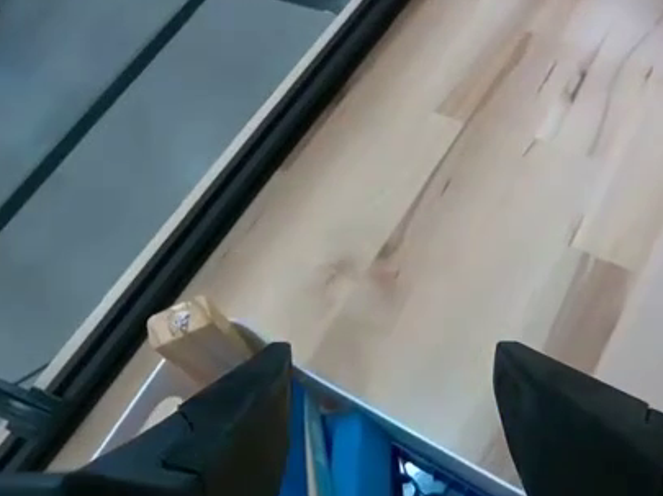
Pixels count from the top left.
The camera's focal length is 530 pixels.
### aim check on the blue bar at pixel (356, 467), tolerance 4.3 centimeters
no

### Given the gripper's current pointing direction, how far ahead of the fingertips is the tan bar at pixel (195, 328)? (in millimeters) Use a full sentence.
The gripper's remaining advance to be level with the tan bar at pixel (195, 328) is 80 millimeters.

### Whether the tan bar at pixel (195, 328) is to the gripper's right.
no

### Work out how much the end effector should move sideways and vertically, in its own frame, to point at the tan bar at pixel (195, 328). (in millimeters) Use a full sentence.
Aligning the claw with the tan bar at pixel (195, 328) in the gripper frame takes 65 millimeters to the left and 29 millimeters down.

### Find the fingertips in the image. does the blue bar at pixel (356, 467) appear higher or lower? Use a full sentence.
In the image, the blue bar at pixel (356, 467) appears lower than the fingertips.

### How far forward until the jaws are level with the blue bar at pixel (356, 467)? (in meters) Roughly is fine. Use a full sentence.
Along the tool axis, the blue bar at pixel (356, 467) sits beyond the tool tip by 0.07 meters.

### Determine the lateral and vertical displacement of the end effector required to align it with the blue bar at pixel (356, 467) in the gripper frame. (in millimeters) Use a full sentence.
The in-plane displacement from the gripper axis to the blue bar at pixel (356, 467) amounts to 6 millimeters to the left and 82 millimeters down.

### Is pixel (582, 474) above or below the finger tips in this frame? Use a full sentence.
In the frame, pixel (582, 474) is below the finger tips.

